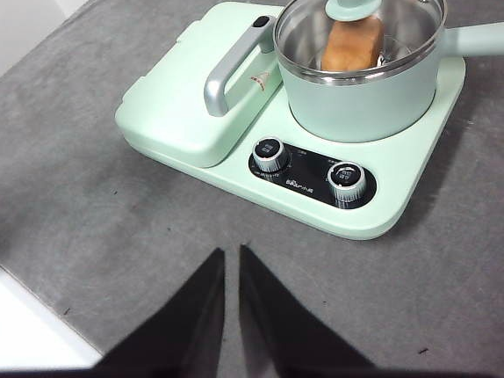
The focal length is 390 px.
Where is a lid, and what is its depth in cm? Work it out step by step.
Location: (411, 9)
Edge pixels: (276, 27), (442, 27)
Span in pixels = 442 − 276 = 166 px
Real span ≈ 15.0 cm
Depth = focal length × real span ÷ span in pixels = 390 × 15.0 ÷ 166 = 35.2 cm
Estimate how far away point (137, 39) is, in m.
0.769
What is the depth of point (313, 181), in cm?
39.0
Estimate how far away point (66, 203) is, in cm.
55.4
